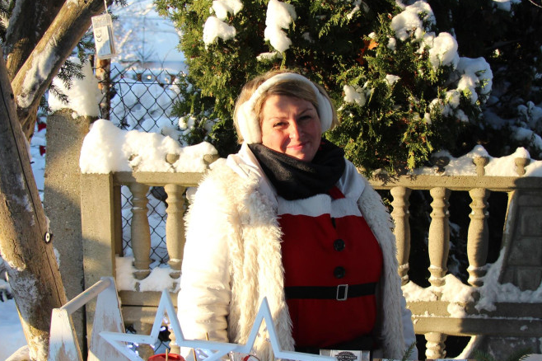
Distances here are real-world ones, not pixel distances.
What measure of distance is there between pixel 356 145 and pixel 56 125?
1888 mm

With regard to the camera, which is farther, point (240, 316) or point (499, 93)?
point (499, 93)

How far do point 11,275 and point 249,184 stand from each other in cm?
98

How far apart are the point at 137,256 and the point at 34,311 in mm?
1349

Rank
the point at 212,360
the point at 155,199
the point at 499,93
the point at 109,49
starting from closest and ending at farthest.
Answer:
1. the point at 212,360
2. the point at 109,49
3. the point at 499,93
4. the point at 155,199

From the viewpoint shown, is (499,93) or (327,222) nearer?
(327,222)

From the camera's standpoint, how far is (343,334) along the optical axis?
2.05 metres

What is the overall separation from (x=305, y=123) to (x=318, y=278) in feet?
1.90

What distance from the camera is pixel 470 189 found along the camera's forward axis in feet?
11.0

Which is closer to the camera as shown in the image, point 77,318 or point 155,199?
point 77,318

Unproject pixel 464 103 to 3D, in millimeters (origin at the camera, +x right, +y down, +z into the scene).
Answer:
(1085, -431, 3317)

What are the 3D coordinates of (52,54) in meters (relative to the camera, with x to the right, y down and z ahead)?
(-0.85, -0.48, 2.38)

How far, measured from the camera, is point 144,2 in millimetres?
18533

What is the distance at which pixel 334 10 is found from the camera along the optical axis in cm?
346

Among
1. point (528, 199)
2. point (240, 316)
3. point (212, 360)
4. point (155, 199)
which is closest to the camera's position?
point (212, 360)

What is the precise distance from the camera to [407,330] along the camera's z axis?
7.53 ft

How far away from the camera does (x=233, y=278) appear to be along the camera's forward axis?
78.9 inches

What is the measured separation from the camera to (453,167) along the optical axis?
332 centimetres

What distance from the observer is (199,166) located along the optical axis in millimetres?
3466

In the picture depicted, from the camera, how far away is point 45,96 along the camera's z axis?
3.84 meters

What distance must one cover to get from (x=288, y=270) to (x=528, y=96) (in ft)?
9.24

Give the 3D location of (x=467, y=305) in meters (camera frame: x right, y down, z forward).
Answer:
(1.13, 0.72, 3.33)

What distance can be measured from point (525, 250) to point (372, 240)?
59.8 inches
